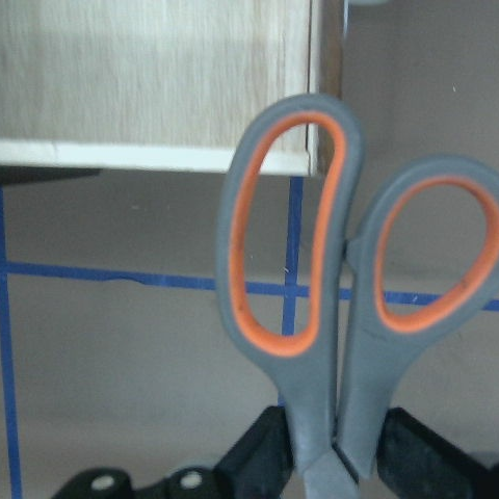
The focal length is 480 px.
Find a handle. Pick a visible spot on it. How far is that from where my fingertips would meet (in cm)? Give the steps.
Where the fingertips would meet: at (332, 424), depth ≈ 16.0 cm
Handle: at (299, 361), depth ≈ 14.5 cm
Ahead = object depth - fingertip depth = 14.5 - 16.0 = -1.5 cm
Right of the fingertips ≈ -1.1 cm
Down from the fingertips ≈ -2.5 cm
Straight-line distance = √(ahead² + right² + down²) = √((-1.5)² + (-1.1)² + (-2.5)²) = 3.1 cm
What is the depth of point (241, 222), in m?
0.14
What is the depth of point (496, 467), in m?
0.11
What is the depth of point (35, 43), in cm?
23.3
